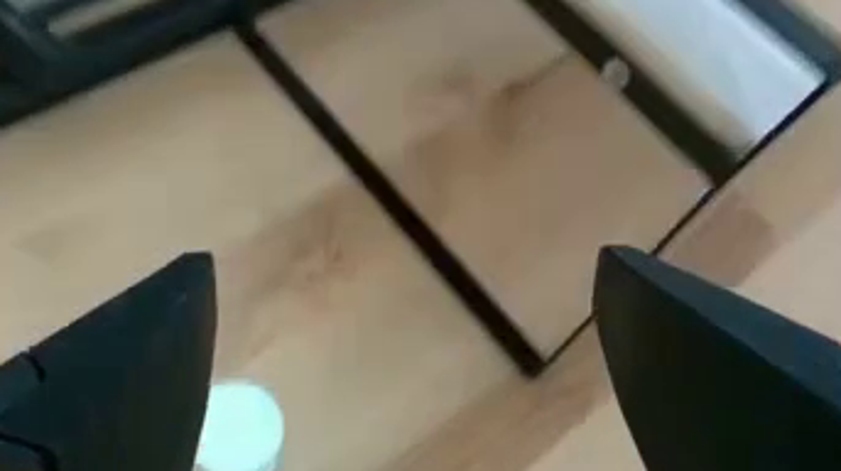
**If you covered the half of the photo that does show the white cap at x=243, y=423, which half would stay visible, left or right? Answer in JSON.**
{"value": "right"}

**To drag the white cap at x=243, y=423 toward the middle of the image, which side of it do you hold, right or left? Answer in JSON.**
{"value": "right"}

